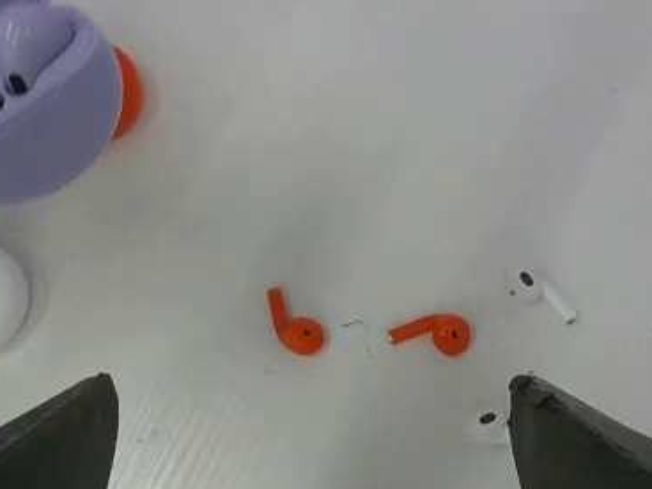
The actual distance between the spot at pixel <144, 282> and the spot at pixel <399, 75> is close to 14.6 cm.
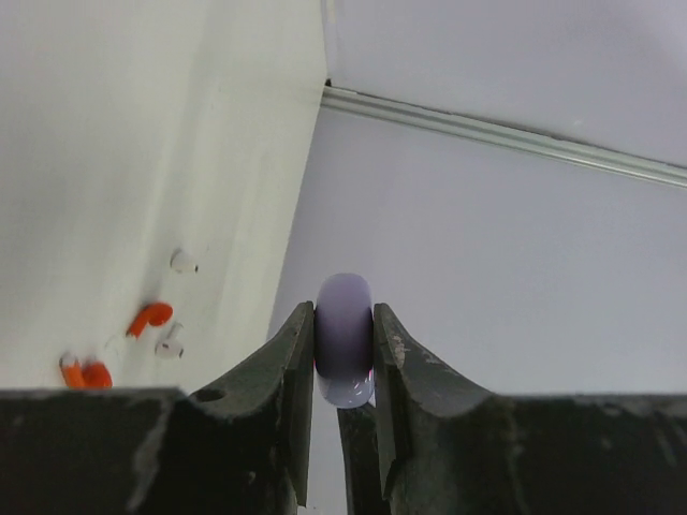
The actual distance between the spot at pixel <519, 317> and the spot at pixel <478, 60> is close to 45.1 cm.
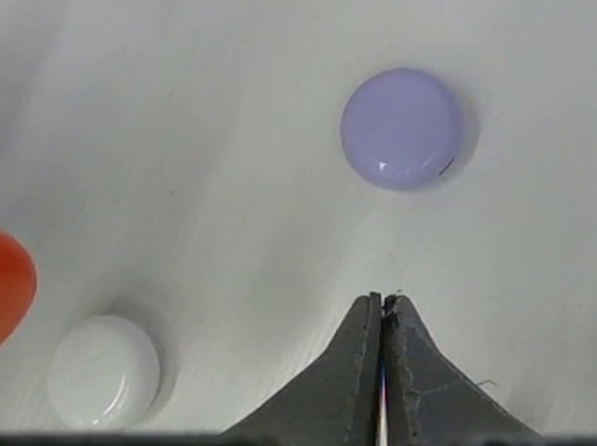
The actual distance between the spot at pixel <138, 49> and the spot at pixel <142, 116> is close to 3.4 cm.
